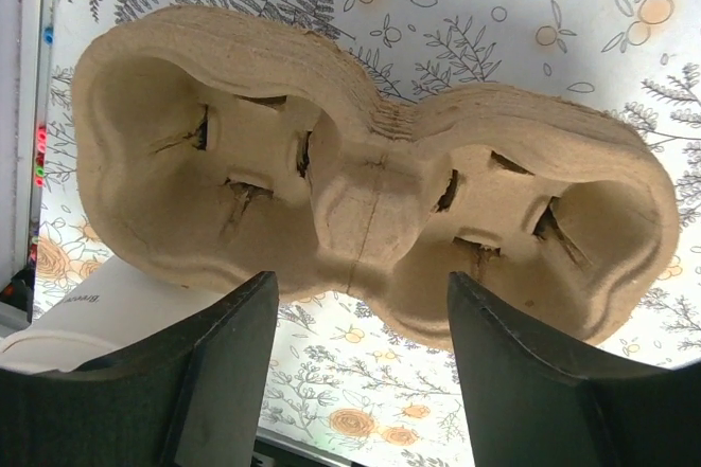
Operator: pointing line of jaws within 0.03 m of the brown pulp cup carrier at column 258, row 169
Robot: No.
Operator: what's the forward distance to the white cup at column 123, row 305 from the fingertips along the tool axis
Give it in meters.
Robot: 0.009 m.
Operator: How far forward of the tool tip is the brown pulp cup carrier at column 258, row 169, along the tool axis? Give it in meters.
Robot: 0.062 m.
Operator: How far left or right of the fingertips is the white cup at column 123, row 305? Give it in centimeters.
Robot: 9.9 cm left.
